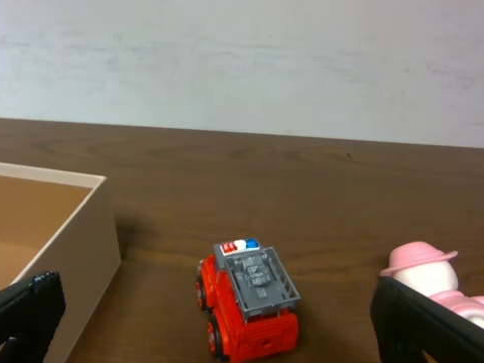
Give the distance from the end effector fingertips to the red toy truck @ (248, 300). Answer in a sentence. The gap between the jaw tips and the red toy truck @ (248, 300) is about 133mm.
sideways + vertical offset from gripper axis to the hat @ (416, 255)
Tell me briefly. The gripper should go 179mm right and 108mm down.
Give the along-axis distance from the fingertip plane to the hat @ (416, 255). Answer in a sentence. To be level with the hat @ (416, 255), the gripper must still advance 162mm.
